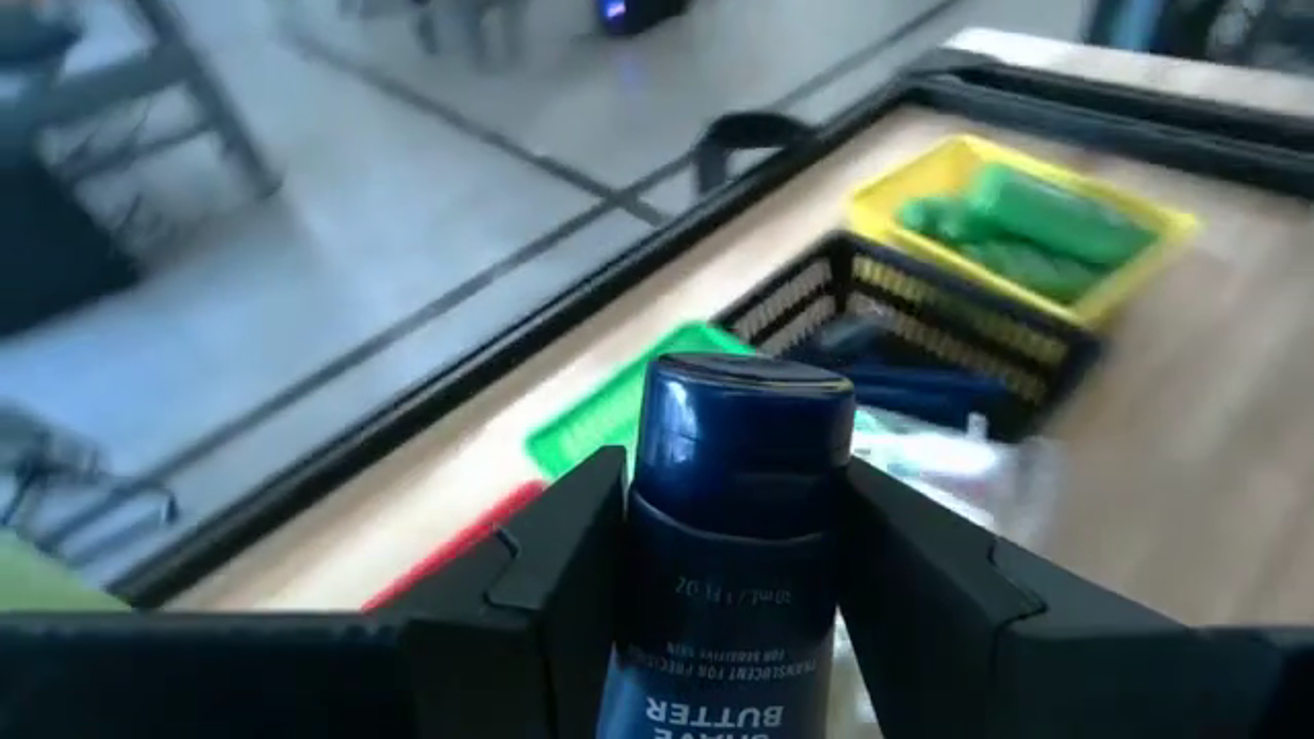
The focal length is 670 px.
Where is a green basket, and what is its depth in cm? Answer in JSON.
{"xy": [596, 423], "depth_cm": 32.1}
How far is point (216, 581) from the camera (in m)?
0.346
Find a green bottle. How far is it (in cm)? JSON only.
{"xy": [1064, 222], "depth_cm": 36.0}
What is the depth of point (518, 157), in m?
2.706
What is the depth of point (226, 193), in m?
2.847
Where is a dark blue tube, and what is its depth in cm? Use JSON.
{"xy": [746, 428], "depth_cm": 8.2}
